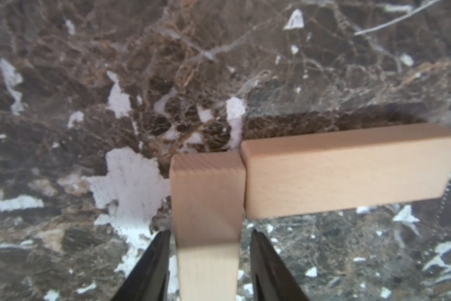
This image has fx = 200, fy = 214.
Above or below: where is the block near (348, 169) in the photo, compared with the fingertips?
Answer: above
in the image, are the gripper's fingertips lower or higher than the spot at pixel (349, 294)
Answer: higher
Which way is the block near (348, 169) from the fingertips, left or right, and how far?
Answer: right: 0.056 m
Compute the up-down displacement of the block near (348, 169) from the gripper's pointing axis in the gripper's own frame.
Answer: up: 0.036 m
